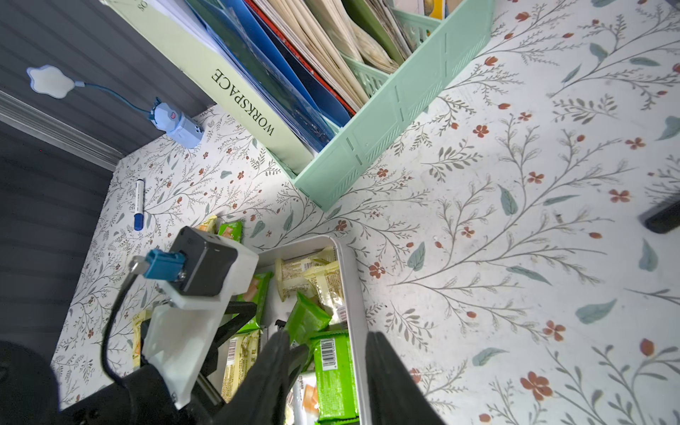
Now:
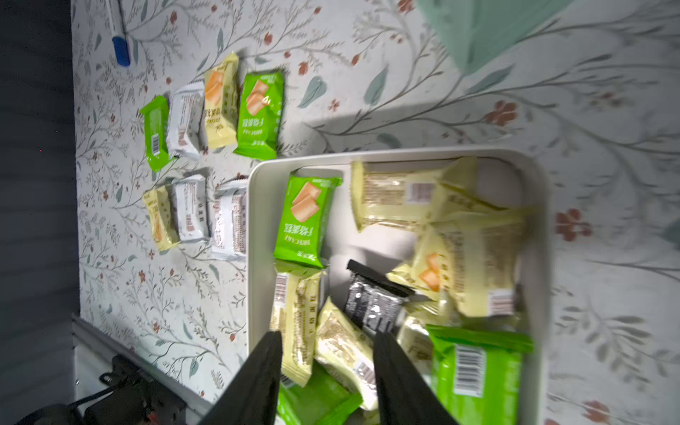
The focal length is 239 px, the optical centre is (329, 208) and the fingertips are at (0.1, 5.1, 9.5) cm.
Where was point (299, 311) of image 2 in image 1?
[242, 359]
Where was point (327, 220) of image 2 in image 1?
[265, 300]
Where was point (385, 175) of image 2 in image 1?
[291, 263]
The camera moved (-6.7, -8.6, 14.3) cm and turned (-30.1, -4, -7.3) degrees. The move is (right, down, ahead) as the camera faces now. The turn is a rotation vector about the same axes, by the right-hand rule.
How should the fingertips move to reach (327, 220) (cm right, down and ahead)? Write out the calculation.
Same point in image 1: (265, 300)
Lens distortion: small, but non-square pixels can throw off triangulation
Depth ~ 20.6 cm
Right of the camera = (x - centre x) * depth / focal length = (327 - 329) * 20.6 / 239 = -0.2 cm
Down from the camera = (y - centre y) * depth / focal length = (220 - 208) * 20.6 / 239 = 1.0 cm
From the fingertips = (right, down, depth) - fingertips = (-0.2, 1.0, 20.6) - (0.1, 5.1, 9.5) = (-0.3, -4.1, 11.1) cm
If I closed now, would that point be between the fingertips? no
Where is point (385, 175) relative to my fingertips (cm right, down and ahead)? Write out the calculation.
Same point in image 1: (291, 263)
Lens distortion: small
With the camera's turn undone = (291, 263) rotated by (30.1, 4, 7.3) degrees = (309, 130)
Shift in x = 309 - 385 = -76 px
Pixels from centre = 309 - 329 = -20 px
Depth = (focal length * move right - pixels from centre * move ahead) / shift = (239 * (-6.7) - (-20) * 14.3) / (-76) = (-1601.3 - (-286)) / (-76) = -1315.3 / (-76) = 17.3 cm
Right of the camera ~ 4.1 cm
Down from the camera ~ -2.2 cm
From the fingertips = (right, down, depth) - fingertips = (4.1, -2.2, 17.3) - (0.1, 5.1, 9.5) = (4.0, -7.3, 7.8) cm
If I closed now, would that point be between the fingertips? no
